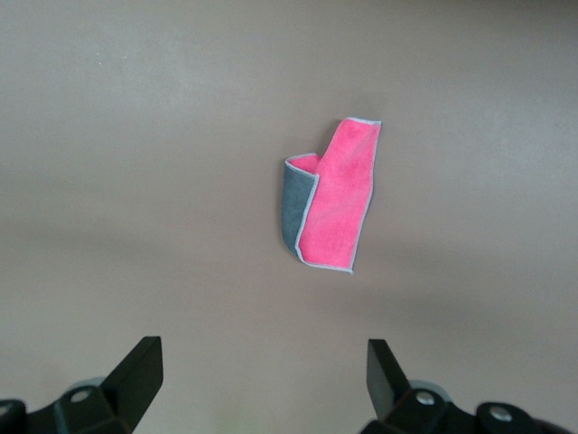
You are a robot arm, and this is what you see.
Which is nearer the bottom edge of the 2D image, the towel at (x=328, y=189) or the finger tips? the finger tips
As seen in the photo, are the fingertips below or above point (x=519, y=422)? above
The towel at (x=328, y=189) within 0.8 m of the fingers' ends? yes
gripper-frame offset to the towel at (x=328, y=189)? right 0.069 m; up 0.061 m; forward 0.362 m
